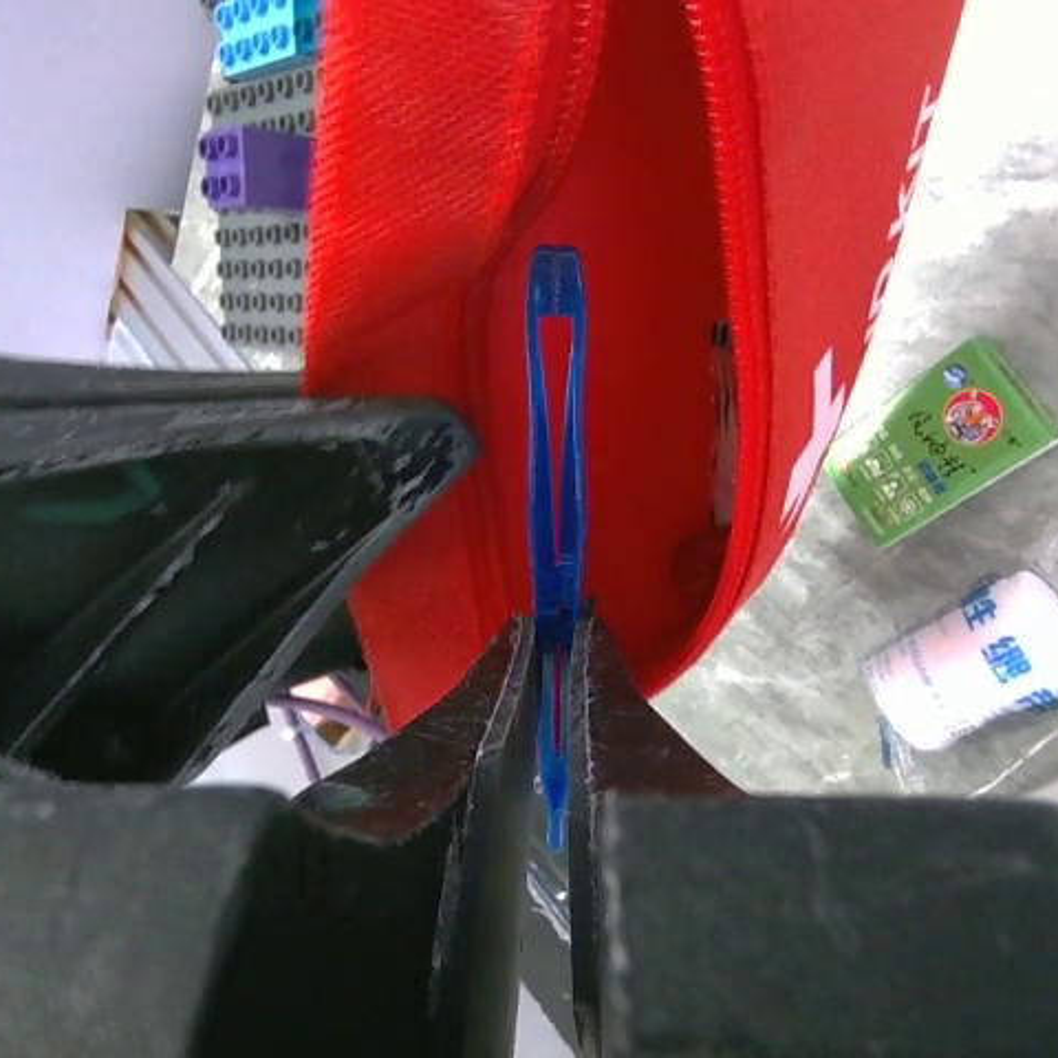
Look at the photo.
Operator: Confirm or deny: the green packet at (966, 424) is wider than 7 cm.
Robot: nope
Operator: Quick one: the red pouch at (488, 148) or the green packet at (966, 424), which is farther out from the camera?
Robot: the green packet
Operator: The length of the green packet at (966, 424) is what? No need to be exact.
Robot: 6 cm
